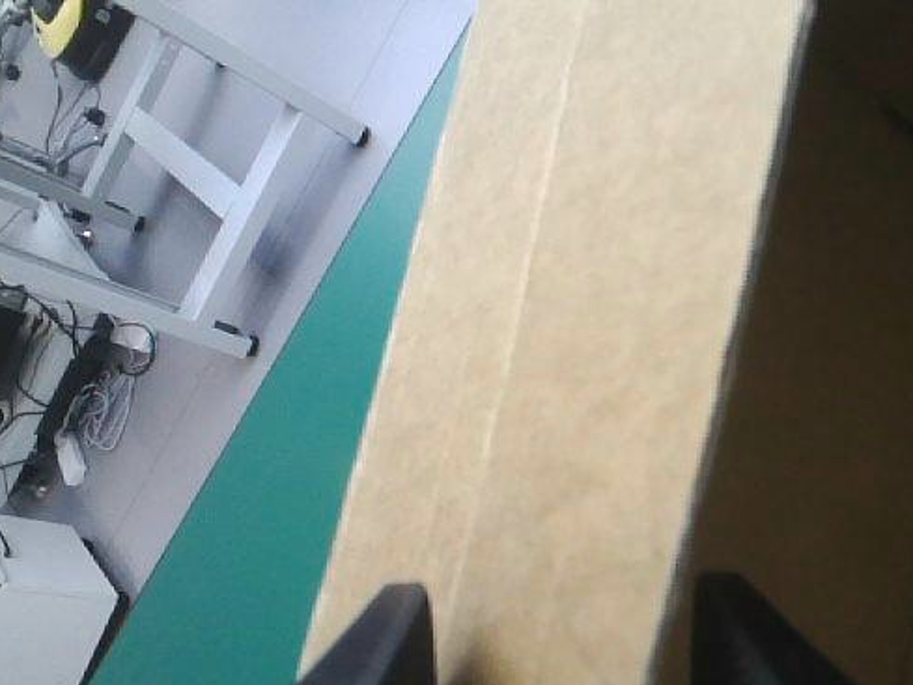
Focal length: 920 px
Relative to the gripper's current aim, how far over and up or down is the box @ (661,209)?
Answer:
Right 0.011 m, up 0.055 m
Compute the depth of the box @ (661,209) in camera coordinates.
Answer:
0.104 m
